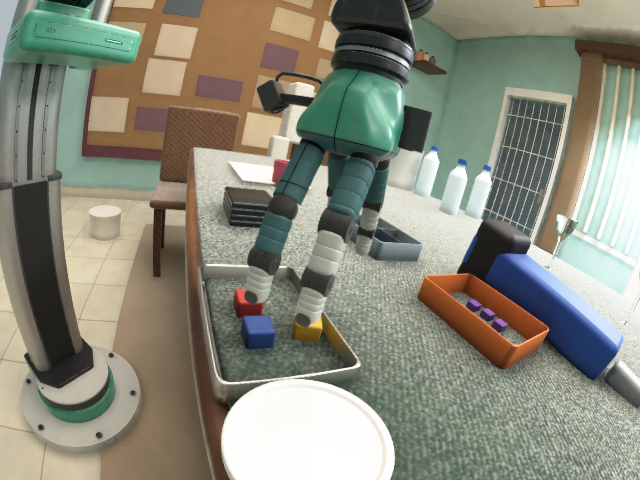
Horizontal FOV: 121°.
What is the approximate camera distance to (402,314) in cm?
36.0

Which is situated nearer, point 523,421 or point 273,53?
point 523,421

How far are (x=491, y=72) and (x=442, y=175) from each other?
1.61 metres

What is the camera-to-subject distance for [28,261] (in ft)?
1.77

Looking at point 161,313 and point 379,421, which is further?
point 161,313

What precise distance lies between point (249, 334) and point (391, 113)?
0.662 feet

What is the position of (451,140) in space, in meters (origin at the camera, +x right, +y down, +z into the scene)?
(1.814, -1.373, 3.747)

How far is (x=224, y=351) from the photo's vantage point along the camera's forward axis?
0.23m

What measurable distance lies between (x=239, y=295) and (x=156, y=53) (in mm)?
3075

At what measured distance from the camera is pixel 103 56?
426 millimetres

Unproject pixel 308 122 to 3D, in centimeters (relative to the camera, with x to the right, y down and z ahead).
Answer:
(-0.7, -7.5, 18.2)

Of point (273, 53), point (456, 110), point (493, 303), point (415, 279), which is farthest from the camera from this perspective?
point (456, 110)

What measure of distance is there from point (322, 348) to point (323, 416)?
0.12 meters

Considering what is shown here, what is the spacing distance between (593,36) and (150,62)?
455.3 centimetres

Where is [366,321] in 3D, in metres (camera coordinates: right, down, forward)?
(0.052, 0.092, 0.329)

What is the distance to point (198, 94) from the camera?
2.58 metres

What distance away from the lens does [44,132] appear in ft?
1.61

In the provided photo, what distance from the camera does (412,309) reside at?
1.237 ft

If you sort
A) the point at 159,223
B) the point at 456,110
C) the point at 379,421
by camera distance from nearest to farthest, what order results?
the point at 379,421 < the point at 159,223 < the point at 456,110

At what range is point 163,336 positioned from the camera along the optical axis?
1.17 metres

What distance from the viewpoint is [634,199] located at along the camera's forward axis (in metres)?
1.64

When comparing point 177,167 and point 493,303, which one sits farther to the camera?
point 177,167

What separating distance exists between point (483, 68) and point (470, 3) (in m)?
1.00
